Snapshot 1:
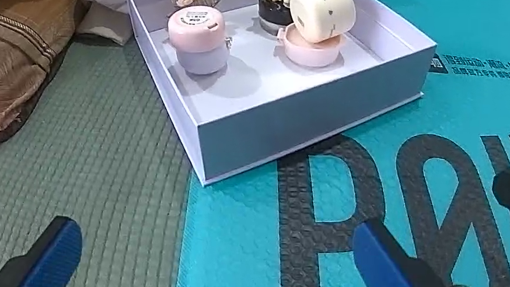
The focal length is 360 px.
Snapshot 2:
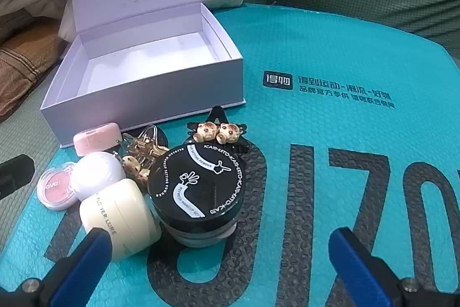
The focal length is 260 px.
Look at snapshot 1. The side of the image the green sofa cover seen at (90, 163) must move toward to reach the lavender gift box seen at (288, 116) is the right.
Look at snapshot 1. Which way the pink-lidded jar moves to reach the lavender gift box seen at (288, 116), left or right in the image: right.
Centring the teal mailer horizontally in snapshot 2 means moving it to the left.
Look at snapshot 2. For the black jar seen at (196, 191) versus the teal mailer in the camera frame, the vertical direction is down.
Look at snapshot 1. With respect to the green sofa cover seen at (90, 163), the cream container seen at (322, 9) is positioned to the right in the frame.
